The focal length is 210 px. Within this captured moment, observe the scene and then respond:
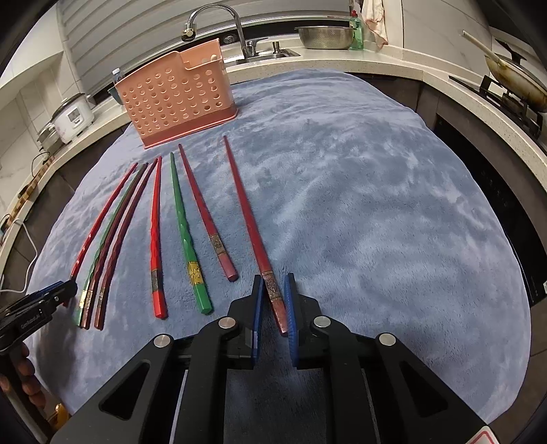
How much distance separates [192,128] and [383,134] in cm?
28.1

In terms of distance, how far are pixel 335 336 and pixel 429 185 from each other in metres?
0.16

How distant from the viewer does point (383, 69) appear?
1.371 feet

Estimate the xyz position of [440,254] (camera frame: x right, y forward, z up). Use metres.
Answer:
(0.115, 0.114, -0.018)

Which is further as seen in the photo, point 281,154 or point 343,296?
point 281,154

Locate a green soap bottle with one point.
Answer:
[357,30]

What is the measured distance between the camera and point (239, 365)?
6.5 centimetres

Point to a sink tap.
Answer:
[237,23]

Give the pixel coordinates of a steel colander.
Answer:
[325, 35]

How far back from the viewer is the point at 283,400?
85 mm

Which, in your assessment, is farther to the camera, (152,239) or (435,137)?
(435,137)

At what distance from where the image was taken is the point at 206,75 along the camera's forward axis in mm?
237

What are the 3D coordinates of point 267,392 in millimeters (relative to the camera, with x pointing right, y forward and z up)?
(-4, 89, -87)

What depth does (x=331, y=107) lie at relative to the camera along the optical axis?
268 mm

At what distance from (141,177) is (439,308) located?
345mm

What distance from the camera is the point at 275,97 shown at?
32.0cm

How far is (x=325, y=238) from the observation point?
0.456 ft

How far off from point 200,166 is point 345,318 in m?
0.21

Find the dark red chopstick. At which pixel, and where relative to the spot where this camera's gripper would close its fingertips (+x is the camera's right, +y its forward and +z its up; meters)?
(246,212), offset (-0.023, 0.037, 0.050)

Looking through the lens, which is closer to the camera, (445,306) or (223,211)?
(445,306)

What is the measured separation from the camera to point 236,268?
13.9cm
